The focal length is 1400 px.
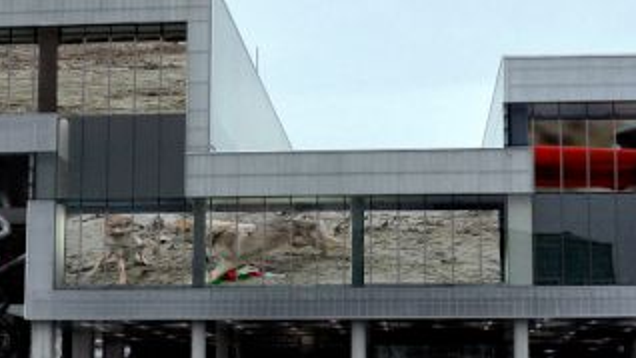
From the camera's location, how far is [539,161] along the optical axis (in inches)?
2291

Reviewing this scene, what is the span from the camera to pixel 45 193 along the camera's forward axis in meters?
57.6

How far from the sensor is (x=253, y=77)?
7563 cm

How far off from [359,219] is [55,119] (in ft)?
43.1

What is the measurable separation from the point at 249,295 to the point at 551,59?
52.2 feet

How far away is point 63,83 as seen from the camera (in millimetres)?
58284

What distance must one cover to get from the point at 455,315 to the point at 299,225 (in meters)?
7.33

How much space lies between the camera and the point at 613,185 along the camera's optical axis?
5775 centimetres

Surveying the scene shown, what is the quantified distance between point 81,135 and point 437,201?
14.9 m

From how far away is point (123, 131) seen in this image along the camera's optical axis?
5791 cm

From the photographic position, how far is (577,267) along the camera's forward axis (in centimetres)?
5697

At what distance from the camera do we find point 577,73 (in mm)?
58558

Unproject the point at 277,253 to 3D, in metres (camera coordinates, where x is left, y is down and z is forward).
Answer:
(1.68, 3.04, 57.69)

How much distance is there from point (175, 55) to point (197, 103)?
2.27 meters

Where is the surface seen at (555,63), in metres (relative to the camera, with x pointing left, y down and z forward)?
(-9.88, -4.84, 58.61)

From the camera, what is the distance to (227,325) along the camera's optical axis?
64.2 meters

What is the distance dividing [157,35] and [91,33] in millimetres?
2765

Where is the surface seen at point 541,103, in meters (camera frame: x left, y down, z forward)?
(-9.32, -3.18, 58.77)
